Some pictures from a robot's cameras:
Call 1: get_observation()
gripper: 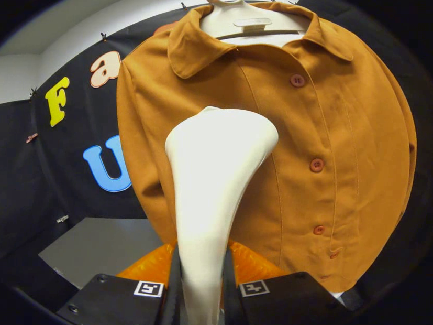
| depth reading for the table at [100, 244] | 32.8 cm. |
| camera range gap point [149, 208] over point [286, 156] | 3.3 cm. |
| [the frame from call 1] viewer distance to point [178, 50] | 15.1 cm. |
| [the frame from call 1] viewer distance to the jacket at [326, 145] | 15.8 cm. |
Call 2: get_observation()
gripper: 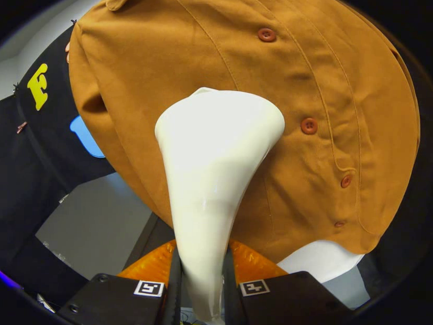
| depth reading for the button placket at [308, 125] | 13.4 cm. |
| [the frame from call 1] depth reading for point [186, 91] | 17.2 cm. |
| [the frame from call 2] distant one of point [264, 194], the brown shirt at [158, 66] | Point [264, 194]. |
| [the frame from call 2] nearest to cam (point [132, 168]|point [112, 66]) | Point [112, 66]. |
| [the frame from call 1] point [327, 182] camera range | 16.6 cm. |
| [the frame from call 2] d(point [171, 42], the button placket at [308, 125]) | 15.0 cm. |
